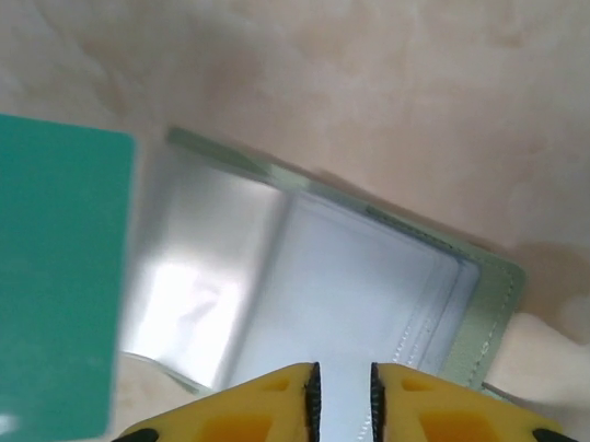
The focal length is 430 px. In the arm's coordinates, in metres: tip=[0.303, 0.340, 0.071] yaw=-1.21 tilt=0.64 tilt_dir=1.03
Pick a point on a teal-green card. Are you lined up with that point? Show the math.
Teal-green card: pixel (57, 282)
Going straight down, the gripper lands at: (414, 333)
Offset right in the image ~ -0.074 m
Offset up in the image ~ 0.020 m
Image right, in the arm's axes = (cos(yaw), sin(yaw)) = (cos(-1.21), sin(-1.21)) = (0.353, -0.936)
Image up, in the arm's axes = (-sin(yaw), cos(yaw)) = (0.936, 0.353)
Move = offset right * image right + offset up * image up = -0.074 * (0.353, -0.936) + 0.020 * (0.936, 0.353) = (-0.007, 0.076) m
Target = tip + move = (0.303, 0.340) + (-0.007, 0.076) = (0.296, 0.416) m
Distance to move = sqrt((-0.007)**2 + 0.076**2) = 0.076 m
Lined up (within 0.02 m)? 0.076 >= 0.02, so no
